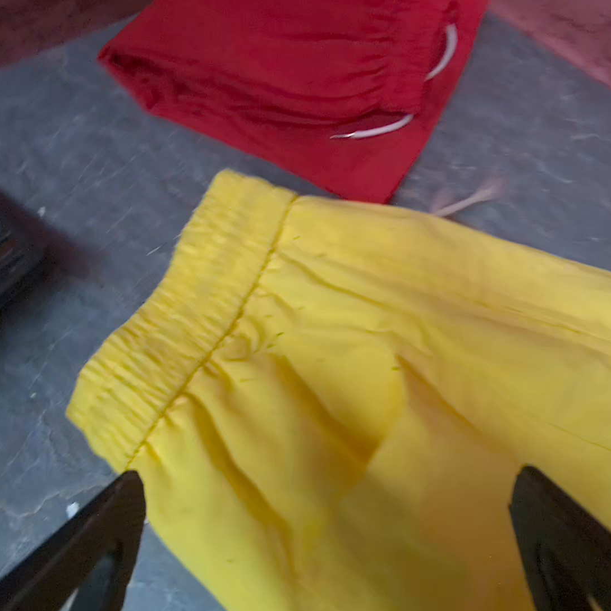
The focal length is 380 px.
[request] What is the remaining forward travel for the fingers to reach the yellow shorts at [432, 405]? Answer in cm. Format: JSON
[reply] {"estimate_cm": 8.9}
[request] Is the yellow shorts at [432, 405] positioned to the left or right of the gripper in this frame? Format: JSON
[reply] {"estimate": "right"}
